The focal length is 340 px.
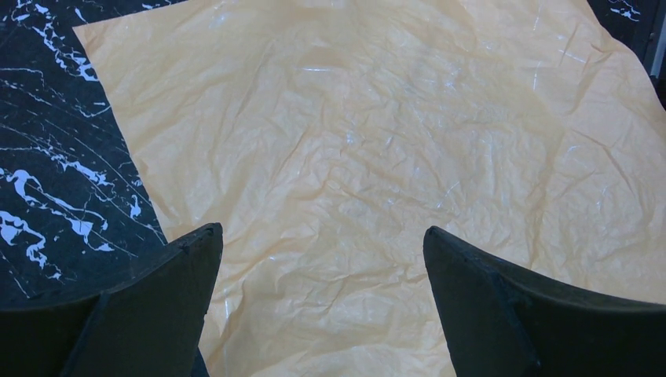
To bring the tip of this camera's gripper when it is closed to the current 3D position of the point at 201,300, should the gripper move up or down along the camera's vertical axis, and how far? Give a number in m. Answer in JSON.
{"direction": "down", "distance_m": 0.023}

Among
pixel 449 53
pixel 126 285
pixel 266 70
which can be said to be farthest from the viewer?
pixel 449 53

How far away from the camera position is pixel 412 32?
0.383m

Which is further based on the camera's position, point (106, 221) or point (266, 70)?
point (266, 70)

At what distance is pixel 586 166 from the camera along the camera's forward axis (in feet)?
1.188

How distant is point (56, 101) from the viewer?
13.10 inches

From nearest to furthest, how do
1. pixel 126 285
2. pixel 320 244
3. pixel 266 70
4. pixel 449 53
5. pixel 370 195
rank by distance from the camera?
pixel 126 285 < pixel 320 244 < pixel 370 195 < pixel 266 70 < pixel 449 53

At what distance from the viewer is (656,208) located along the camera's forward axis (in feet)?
1.165

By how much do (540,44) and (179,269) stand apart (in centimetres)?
44.7

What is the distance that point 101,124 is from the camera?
331 mm

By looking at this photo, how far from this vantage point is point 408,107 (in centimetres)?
36.3

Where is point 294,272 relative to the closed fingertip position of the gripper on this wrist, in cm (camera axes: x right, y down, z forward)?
(-2.6, 5.4, 14.9)

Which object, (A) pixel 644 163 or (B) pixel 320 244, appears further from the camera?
(A) pixel 644 163

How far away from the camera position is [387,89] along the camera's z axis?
14.35 inches

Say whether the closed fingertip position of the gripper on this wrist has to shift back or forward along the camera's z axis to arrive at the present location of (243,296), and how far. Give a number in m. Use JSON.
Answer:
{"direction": "forward", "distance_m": 0.142}

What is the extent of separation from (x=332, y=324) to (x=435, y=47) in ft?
1.034

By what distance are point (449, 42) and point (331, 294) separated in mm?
305

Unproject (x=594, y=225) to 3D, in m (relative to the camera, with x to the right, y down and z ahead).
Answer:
(0.276, 0.035, 0.346)

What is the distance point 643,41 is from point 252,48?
47.2cm

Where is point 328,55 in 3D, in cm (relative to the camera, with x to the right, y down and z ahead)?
(0.2, -14.8, 36.7)

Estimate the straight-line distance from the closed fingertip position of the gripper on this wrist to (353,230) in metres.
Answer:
0.176

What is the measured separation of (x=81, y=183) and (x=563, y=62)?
0.522 m

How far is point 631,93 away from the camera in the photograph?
0.379 meters

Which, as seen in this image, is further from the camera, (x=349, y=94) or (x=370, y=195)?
(x=349, y=94)

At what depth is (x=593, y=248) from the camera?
1.116 ft

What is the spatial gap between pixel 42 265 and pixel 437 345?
362 mm

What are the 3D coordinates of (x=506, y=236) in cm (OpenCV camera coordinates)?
(18.0, 4.4, 33.8)
